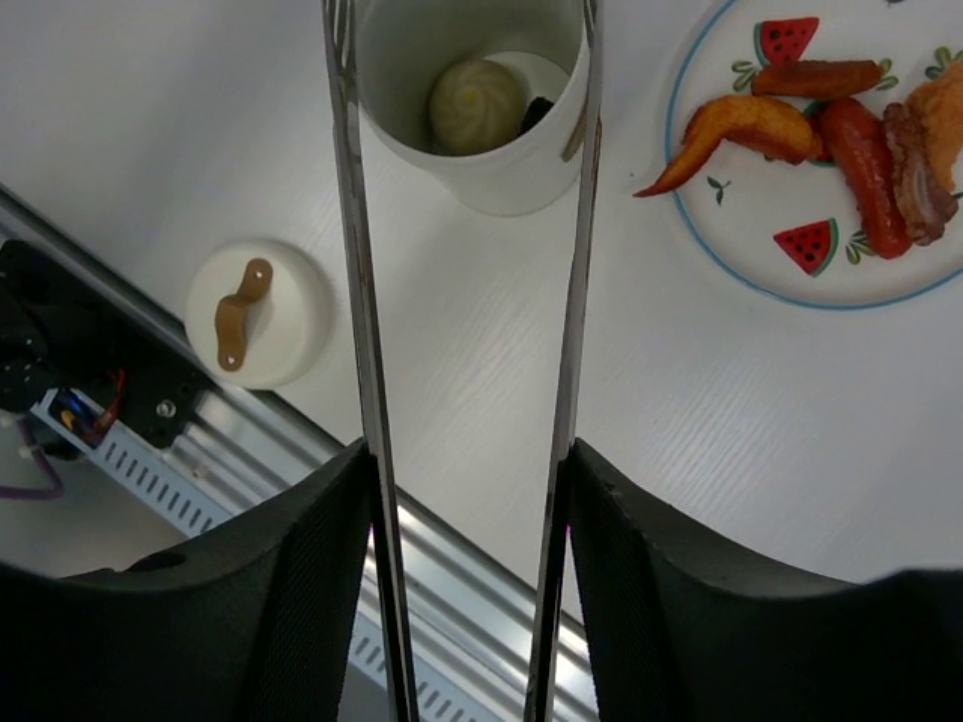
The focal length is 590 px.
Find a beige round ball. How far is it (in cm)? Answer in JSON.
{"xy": [477, 103], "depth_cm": 34.5}
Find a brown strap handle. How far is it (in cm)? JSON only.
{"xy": [232, 328], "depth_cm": 39.7}
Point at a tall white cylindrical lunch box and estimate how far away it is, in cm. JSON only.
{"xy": [497, 170], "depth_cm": 26.1}
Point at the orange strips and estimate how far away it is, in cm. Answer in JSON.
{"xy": [753, 128], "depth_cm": 33.3}
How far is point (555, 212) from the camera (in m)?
0.39
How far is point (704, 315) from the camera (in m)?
0.38
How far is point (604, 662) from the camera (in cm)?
10.0
